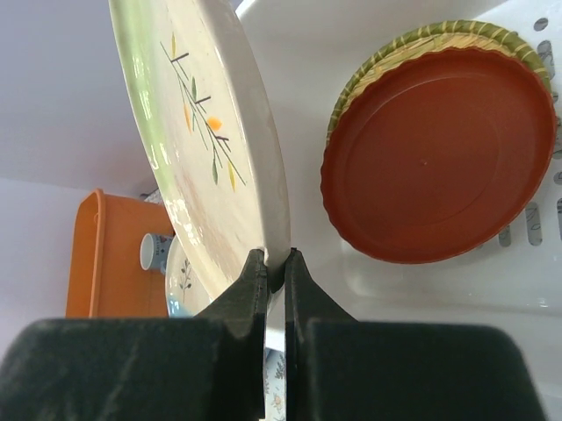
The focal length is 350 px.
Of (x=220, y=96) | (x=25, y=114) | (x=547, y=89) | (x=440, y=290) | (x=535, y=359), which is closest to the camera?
(x=220, y=96)

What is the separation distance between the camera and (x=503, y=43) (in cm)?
25.0

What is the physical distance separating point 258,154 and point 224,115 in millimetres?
45

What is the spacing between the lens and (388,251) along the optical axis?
26.8 centimetres

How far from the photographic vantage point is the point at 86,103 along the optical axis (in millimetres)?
537

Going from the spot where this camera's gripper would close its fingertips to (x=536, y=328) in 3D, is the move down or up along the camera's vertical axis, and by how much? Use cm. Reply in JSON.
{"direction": "down", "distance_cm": 6.4}

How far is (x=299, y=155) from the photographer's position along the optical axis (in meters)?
0.350

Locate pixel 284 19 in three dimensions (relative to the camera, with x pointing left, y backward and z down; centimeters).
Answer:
(-0.3, -31.4, -17.9)

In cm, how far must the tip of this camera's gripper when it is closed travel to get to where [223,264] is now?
6.9

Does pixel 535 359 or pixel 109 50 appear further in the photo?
pixel 109 50

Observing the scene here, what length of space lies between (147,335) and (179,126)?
0.613ft

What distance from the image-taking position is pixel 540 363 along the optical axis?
0.245m

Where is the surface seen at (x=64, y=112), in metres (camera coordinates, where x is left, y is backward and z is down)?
(0.352, -0.555, -0.165)

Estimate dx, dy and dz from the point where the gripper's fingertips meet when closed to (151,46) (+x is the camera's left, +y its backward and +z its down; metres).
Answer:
(0.072, -0.044, -0.114)

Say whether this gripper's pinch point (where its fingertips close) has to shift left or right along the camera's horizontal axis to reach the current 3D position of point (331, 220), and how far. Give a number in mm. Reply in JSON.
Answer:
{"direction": "right", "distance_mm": 44}

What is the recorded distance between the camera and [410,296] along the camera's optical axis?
326 mm

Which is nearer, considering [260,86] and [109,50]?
[260,86]

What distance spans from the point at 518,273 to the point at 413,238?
7.8 centimetres

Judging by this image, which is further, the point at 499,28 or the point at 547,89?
the point at 499,28

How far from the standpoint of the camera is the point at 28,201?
83.2cm

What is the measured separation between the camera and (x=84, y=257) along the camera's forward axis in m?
0.833

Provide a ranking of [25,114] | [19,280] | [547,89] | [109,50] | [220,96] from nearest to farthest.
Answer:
[220,96]
[547,89]
[109,50]
[25,114]
[19,280]

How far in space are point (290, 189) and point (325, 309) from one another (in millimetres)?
256

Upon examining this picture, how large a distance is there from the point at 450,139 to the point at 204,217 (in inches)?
7.81

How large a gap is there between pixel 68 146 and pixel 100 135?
86 millimetres

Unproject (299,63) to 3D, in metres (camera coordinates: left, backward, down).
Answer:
(-0.018, -0.350, -0.154)

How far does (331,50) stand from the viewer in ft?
1.143
